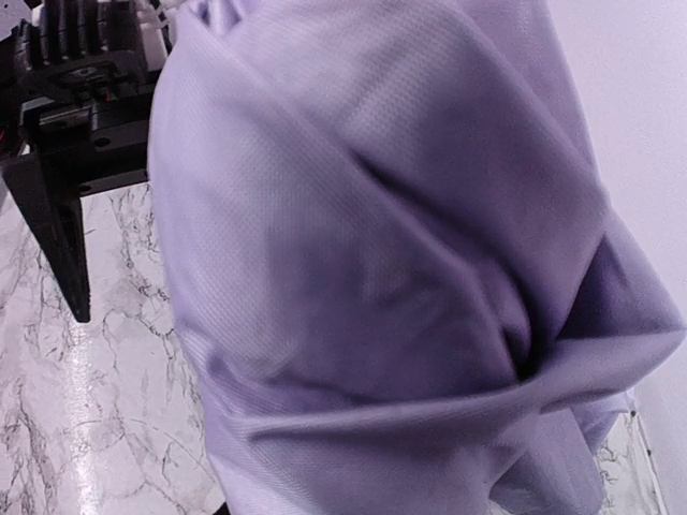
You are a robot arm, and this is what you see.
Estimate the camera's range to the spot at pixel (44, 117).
The depth is 118 mm.
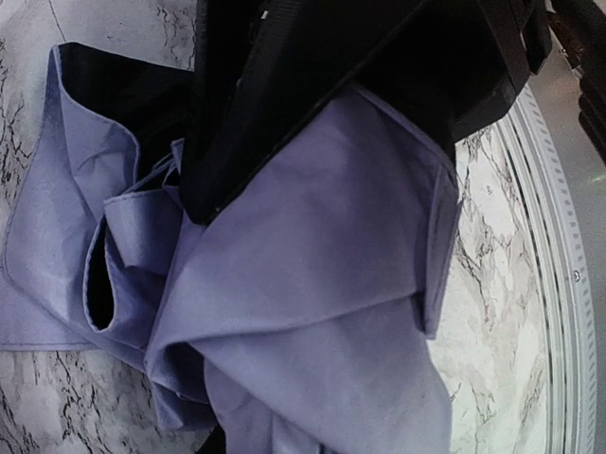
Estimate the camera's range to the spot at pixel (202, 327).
The depth is 51 mm.
